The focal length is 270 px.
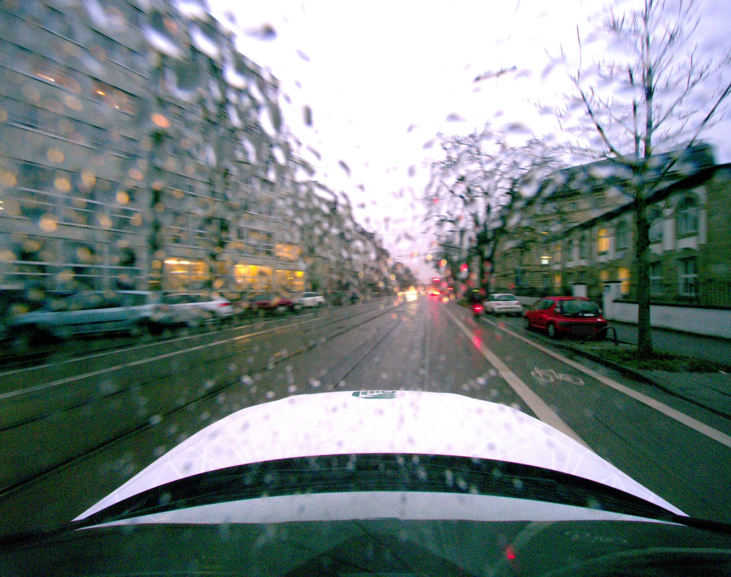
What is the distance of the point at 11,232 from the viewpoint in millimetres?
13598

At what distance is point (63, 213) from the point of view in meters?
15.0

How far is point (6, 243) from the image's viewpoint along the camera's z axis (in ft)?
44.1

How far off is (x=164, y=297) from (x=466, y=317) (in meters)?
14.5

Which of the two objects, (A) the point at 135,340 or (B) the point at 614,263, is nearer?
(A) the point at 135,340

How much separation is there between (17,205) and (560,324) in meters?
25.5

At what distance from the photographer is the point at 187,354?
6376mm

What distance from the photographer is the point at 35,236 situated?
46.6 feet

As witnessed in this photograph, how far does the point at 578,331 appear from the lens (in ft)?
30.4

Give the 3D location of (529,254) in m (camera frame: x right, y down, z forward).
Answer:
(25.58, -5.19, 43.97)

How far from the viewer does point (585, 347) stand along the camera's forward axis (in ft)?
23.8

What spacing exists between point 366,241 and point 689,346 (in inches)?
2796

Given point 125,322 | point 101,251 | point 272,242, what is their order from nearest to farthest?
1. point 125,322
2. point 101,251
3. point 272,242

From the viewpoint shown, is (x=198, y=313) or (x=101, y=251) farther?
(x=101, y=251)

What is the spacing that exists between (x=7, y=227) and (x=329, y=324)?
16785mm

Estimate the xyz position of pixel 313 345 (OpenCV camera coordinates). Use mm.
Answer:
(-1537, 1572, 7396)

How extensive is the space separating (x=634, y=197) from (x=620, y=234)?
21304 millimetres

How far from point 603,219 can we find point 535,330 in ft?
64.2

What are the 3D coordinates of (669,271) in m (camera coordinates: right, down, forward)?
(19.00, -0.96, 17.37)

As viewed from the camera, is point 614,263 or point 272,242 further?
point 272,242

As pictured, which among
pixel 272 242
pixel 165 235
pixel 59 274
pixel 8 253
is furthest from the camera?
pixel 272 242

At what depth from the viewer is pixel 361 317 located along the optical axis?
49.3 ft

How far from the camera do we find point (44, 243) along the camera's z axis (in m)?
17.3
